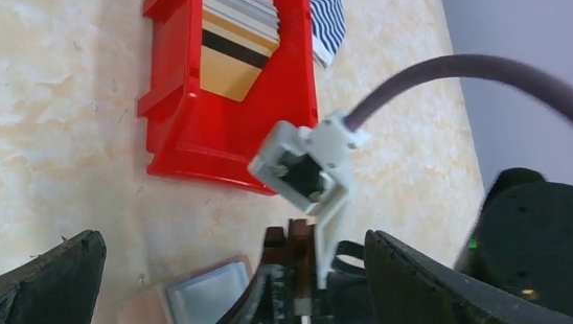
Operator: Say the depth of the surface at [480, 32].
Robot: 32.5 inches
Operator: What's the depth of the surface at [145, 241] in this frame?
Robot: 12.5 inches
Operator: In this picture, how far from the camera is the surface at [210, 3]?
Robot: 13.5 inches
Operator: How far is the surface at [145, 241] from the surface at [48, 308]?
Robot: 8.9 inches
